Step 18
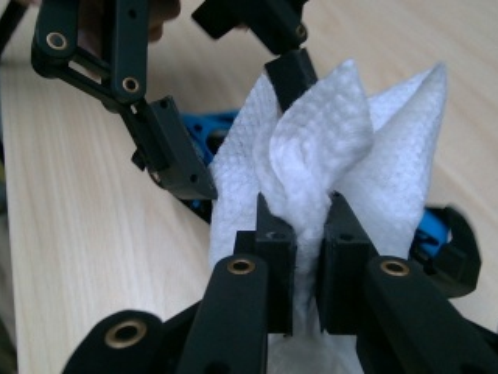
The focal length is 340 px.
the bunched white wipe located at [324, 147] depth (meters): 0.090
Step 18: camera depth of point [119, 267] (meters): 0.165
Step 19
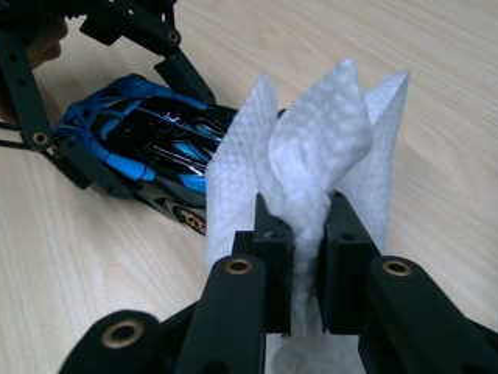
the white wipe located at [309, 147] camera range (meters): 0.093
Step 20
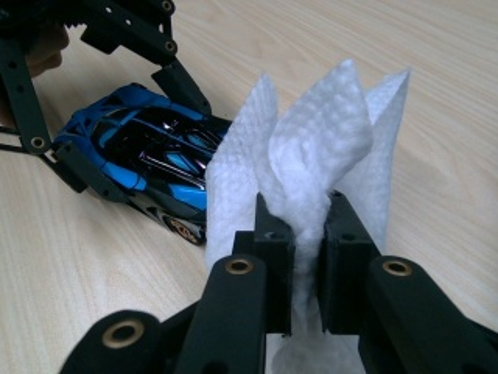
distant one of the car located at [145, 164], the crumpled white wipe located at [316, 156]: car
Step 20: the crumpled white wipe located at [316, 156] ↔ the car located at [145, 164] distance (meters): 0.109
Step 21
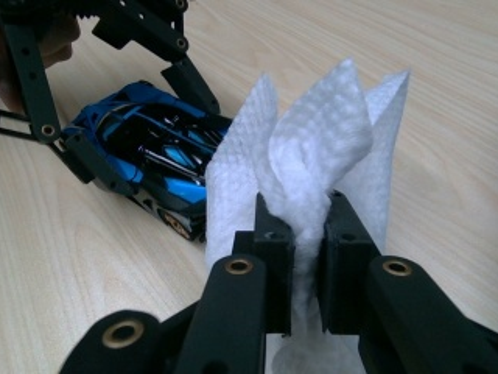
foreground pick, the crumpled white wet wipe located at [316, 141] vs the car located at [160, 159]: crumpled white wet wipe
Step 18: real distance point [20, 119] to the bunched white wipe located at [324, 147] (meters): 0.222
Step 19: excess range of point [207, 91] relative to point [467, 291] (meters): 0.061
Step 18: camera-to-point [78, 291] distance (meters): 0.159
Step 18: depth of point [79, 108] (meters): 0.231
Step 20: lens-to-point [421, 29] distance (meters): 0.269
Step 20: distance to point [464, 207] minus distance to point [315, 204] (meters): 0.081
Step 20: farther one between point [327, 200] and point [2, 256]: point [2, 256]
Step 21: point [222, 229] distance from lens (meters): 0.109
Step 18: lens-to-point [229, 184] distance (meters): 0.107
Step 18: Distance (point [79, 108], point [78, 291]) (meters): 0.128
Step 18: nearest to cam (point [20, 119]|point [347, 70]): point [347, 70]
